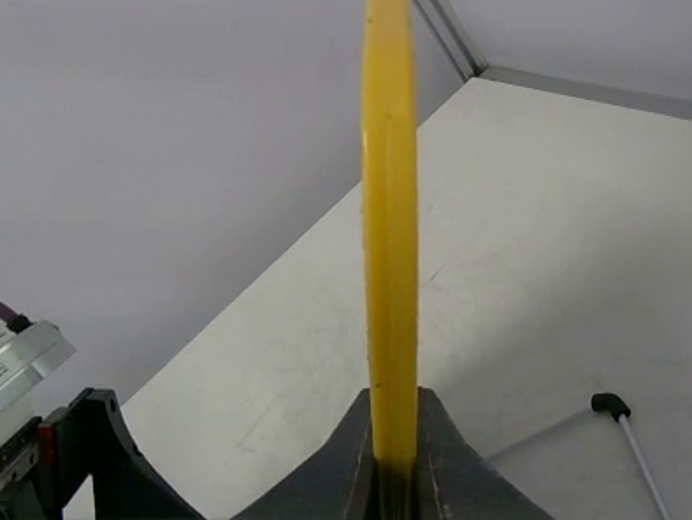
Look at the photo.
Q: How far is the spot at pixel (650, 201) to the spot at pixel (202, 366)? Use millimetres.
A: ~502 mm.
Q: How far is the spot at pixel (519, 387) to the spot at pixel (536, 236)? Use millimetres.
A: ~153 mm.
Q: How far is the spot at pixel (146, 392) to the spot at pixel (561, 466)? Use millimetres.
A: ~561 mm.
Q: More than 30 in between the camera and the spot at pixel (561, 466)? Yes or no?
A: No.
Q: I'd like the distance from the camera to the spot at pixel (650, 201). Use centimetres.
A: ~50.3 cm.
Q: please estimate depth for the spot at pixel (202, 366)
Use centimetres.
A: ~77.6 cm.
